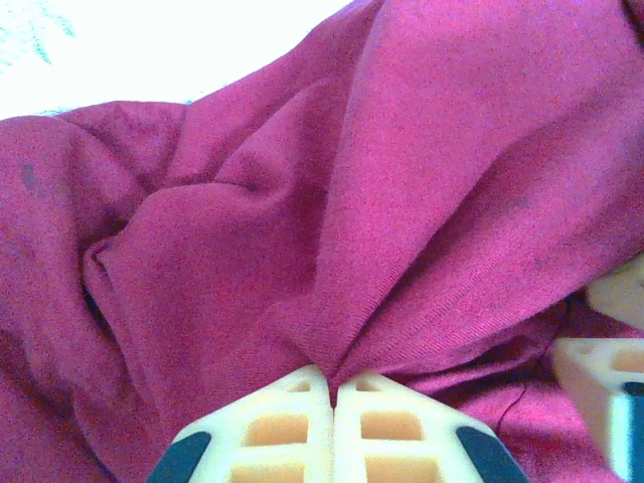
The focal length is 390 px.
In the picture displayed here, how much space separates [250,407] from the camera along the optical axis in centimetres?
7.2

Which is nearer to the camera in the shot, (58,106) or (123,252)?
(123,252)

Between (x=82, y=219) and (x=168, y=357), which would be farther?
(x=82, y=219)

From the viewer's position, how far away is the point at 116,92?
201 millimetres

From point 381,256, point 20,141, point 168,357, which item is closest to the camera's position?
point 381,256

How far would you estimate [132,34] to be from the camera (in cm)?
20.8

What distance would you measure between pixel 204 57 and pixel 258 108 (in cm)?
7.0

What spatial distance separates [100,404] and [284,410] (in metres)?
0.101

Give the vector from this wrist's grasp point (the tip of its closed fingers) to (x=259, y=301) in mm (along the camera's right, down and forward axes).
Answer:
(-23, -16, 31)

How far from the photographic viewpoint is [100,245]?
0.149m

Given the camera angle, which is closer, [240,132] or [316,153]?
[316,153]

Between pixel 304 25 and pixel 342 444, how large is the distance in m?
0.222

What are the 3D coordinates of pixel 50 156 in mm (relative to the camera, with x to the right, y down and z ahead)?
(-110, -34, 156)

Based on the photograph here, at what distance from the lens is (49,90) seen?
0.647 feet

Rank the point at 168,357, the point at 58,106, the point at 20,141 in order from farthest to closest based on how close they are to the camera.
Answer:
the point at 58,106 > the point at 20,141 > the point at 168,357

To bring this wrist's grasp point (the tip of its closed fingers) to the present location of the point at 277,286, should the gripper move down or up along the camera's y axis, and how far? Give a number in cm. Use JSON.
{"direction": "up", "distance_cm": 2.0}

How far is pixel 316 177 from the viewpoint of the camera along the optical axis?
13.6cm

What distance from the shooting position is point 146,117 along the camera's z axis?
0.179 meters

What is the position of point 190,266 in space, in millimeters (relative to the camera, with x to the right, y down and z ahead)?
(-45, 8, 131)

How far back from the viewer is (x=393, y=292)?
97mm

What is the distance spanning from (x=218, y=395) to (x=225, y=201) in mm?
62

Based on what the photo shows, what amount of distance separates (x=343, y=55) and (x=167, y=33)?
0.384 feet

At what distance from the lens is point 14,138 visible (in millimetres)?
156

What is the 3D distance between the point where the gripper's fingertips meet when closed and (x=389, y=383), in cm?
1.9

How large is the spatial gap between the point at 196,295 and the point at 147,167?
0.079 metres

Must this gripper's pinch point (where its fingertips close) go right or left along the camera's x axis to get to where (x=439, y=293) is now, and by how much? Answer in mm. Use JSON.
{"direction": "right", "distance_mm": 25}

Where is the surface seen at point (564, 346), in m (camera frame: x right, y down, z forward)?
(0.078, 0.034, 0.127)
